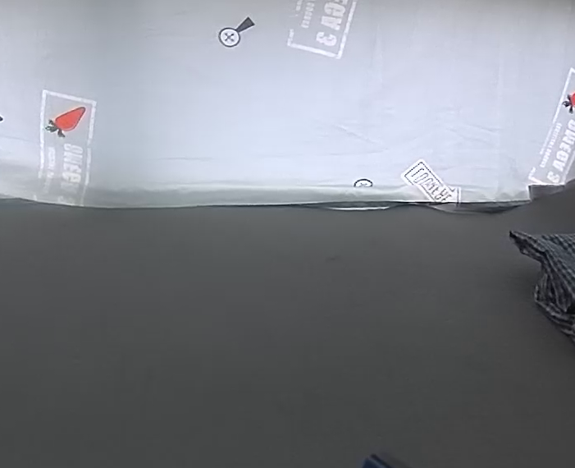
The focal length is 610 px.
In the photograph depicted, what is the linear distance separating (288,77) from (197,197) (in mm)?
246

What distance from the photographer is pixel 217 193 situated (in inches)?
37.76

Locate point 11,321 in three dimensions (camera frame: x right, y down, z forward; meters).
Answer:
(-0.316, 0.098, 0.645)

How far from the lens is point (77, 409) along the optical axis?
531 mm

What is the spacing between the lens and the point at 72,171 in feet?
2.99

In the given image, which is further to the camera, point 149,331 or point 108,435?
point 149,331

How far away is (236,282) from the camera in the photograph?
763mm

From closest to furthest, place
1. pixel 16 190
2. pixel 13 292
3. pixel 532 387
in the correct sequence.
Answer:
pixel 532 387 → pixel 13 292 → pixel 16 190

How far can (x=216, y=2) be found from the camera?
79.6 cm

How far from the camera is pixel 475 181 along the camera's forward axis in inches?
40.02

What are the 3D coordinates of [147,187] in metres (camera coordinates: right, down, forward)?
(-0.218, -0.075, 0.938)

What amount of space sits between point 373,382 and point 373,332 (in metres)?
0.09

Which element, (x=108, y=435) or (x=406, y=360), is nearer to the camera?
(x=108, y=435)

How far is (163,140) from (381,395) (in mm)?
508

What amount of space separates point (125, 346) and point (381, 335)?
28.5 cm

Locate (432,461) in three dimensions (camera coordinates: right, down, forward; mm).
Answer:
(137, 198, 512)

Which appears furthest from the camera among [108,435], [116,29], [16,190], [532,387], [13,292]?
[16,190]

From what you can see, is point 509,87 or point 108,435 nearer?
point 108,435

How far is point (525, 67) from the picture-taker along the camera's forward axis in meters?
0.93

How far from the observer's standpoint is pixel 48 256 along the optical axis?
30.97 inches

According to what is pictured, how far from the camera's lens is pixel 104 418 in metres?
0.52

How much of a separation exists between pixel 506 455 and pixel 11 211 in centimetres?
80.5

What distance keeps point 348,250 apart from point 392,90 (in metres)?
0.25
